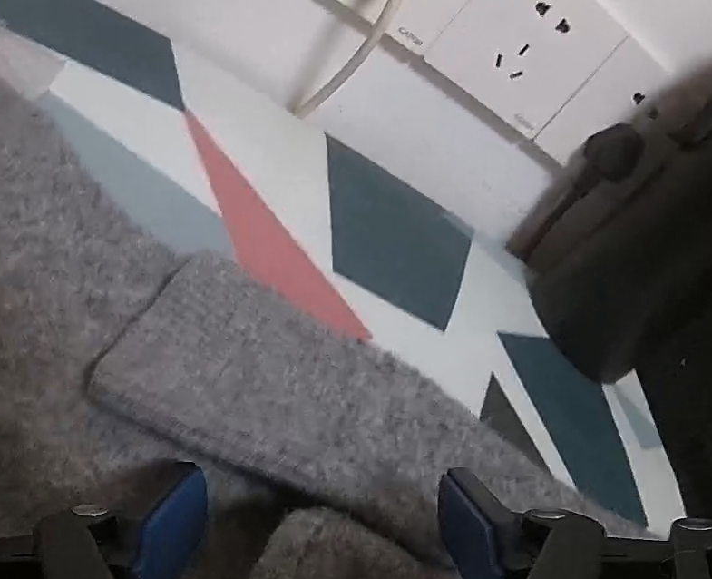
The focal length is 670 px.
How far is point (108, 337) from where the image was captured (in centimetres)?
17.5

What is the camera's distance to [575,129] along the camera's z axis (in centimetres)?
38.6

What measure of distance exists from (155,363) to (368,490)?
0.066 m

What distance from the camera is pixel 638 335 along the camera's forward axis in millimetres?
372

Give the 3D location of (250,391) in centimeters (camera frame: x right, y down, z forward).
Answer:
(-2.9, 2.8, 18.1)

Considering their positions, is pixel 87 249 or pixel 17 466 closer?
pixel 17 466

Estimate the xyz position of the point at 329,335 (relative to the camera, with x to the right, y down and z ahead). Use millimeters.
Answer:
(-9, 15, 220)

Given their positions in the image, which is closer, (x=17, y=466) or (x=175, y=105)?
(x=17, y=466)

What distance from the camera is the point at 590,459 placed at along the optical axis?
0.320 meters

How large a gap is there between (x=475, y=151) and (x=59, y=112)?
0.806 feet

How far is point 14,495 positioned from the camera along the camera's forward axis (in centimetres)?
12.8

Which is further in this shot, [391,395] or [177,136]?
[177,136]

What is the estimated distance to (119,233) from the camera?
7.98 inches

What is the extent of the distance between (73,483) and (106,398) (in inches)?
0.99

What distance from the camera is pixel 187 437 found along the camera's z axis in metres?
0.163

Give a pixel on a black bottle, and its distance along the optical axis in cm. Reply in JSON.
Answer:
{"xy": [709, 224], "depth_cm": 33.4}

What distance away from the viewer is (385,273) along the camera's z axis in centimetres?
30.9

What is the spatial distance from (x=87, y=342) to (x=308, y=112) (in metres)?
0.230
